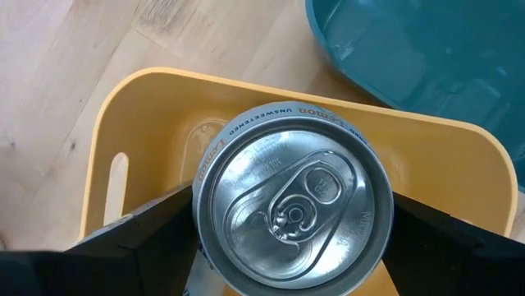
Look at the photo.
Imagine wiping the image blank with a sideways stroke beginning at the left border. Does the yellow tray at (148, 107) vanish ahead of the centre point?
yes

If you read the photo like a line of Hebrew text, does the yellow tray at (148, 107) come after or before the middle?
after

